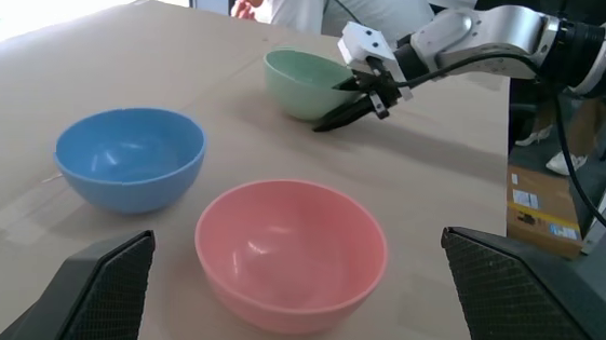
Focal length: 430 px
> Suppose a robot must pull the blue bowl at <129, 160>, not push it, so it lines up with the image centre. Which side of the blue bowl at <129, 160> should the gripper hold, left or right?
right
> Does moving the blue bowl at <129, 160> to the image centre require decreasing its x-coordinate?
no
